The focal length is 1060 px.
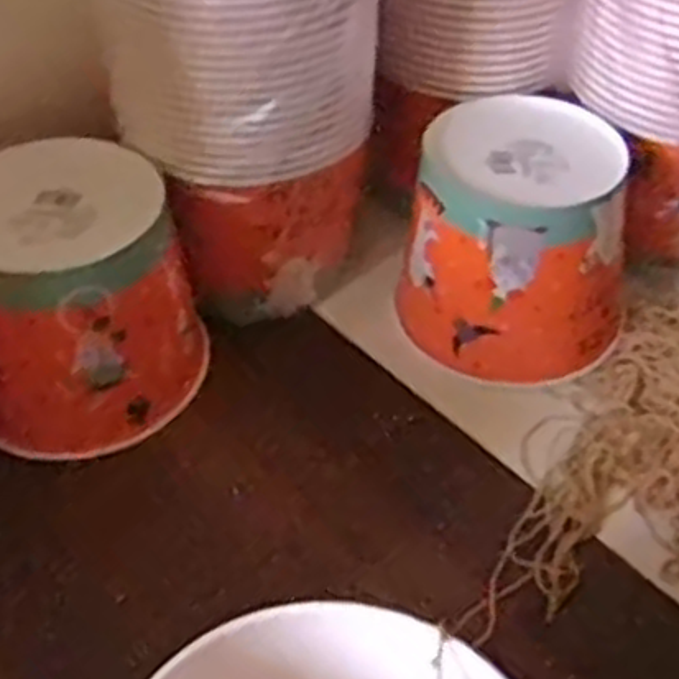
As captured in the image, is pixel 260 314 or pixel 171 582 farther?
pixel 260 314

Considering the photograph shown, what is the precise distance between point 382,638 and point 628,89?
41.3 cm

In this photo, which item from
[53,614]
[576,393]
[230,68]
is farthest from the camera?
[576,393]

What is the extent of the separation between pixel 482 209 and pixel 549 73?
0.436ft

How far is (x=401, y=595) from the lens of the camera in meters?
0.632

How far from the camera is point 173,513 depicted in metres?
0.675

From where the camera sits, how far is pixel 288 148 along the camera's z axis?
2.051 ft

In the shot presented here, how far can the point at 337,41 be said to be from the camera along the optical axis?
0.600m

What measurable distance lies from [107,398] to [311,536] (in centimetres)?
15.0

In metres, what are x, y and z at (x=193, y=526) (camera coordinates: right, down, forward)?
(-0.091, 0.114, 0.676)

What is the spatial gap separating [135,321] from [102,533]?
0.133 meters

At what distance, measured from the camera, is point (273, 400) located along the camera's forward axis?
71.9cm

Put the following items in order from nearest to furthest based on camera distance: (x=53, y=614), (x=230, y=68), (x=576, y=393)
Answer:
(x=230, y=68)
(x=53, y=614)
(x=576, y=393)

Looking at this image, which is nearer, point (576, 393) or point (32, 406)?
point (32, 406)

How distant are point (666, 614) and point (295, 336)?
11.92 inches

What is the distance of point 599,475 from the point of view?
0.648m

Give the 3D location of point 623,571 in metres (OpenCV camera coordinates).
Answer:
(0.161, 0.129, 0.614)

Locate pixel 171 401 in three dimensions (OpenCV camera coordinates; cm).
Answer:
(-10.4, 3.7, 66.7)

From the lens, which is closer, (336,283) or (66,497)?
(66,497)

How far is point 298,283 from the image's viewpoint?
2.475 feet

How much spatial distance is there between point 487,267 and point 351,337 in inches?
4.96

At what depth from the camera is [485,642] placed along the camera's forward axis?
0.598m

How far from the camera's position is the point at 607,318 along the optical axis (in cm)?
70.2
